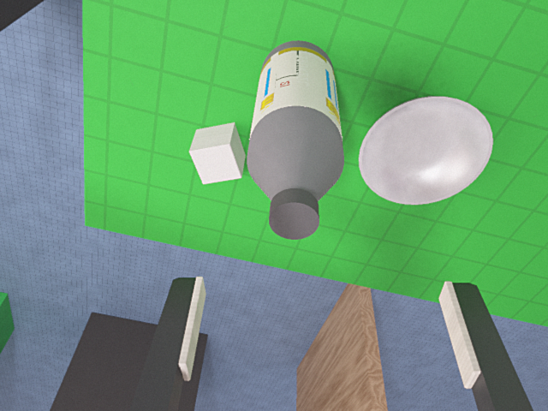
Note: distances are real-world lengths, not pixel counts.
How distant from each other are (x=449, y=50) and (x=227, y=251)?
1.111ft

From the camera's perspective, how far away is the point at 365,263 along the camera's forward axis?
575 mm

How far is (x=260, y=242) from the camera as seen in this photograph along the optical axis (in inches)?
22.05

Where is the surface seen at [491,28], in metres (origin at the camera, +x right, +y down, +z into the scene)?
(0.183, -0.149, 0.379)

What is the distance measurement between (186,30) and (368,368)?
1159 mm

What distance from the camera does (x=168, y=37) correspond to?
15.65 inches

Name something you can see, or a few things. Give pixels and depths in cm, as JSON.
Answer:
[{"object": "cube", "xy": [217, 153], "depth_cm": 42.7}, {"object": "bottle", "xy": [295, 136], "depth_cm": 28.6}, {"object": "bowl", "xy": [425, 150], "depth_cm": 45.6}]

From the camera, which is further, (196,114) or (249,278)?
(249,278)

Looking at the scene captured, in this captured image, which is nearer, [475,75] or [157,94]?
[475,75]

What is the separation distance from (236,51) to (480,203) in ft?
1.02

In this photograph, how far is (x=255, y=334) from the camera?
188.6 centimetres

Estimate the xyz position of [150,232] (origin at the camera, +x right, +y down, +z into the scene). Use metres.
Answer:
(-0.153, 0.033, 0.558)

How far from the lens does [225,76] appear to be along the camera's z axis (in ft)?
1.37

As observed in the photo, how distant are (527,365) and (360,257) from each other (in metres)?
1.79

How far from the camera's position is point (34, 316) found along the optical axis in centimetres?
187.9

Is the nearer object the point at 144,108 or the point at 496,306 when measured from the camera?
the point at 144,108

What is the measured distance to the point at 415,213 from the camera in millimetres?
517

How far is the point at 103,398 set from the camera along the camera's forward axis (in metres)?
1.60
